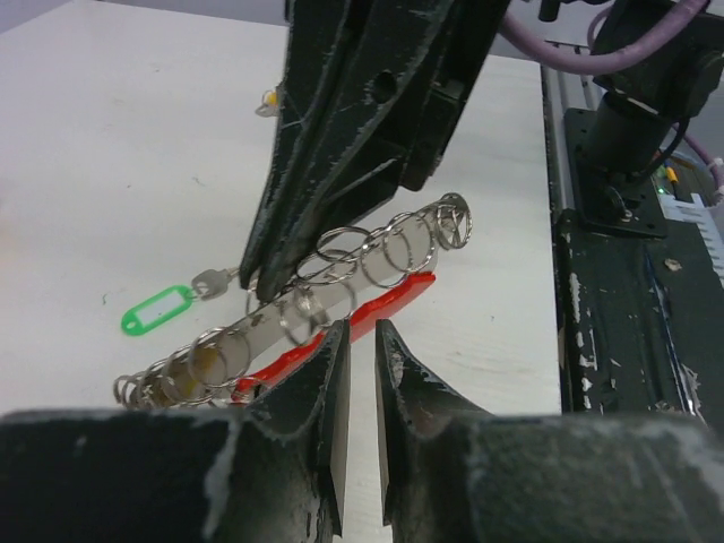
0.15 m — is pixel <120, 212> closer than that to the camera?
no
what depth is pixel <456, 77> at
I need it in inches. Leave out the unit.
6.3
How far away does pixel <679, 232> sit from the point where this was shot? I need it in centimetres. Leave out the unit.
36.6
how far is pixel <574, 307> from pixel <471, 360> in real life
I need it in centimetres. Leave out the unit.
9.3
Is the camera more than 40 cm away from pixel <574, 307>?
no
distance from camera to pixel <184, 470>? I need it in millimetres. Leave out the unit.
31
